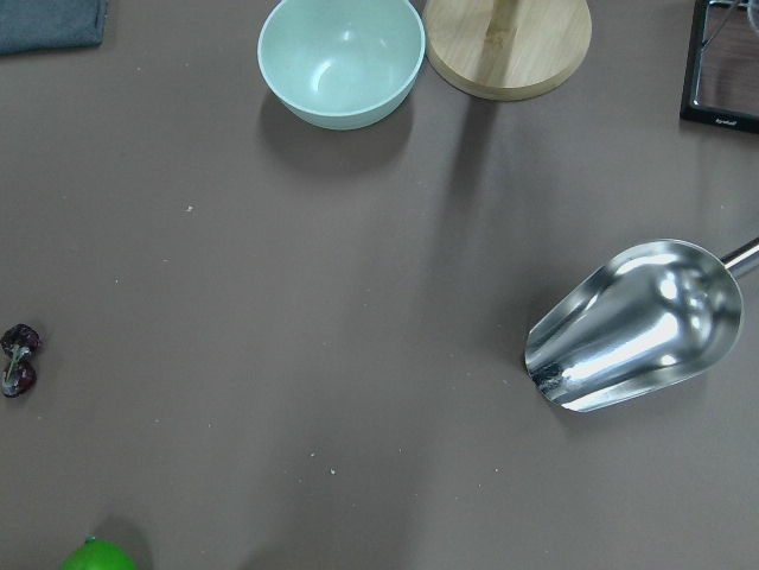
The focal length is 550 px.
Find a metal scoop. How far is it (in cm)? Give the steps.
Pixel: (635, 325)
Opposite edges: (524, 360), (738, 286)
Size in pixels = sqrt((738 - 524)^2 + (360 - 286)^2) = 226 px
Actual size: about 15.1 cm
Distance = focal length * actual size / size in pixels = 550 * 15.1 / 226 = 36.7 cm
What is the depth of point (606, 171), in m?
0.455
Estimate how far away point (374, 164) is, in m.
0.471
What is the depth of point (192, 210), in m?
0.469
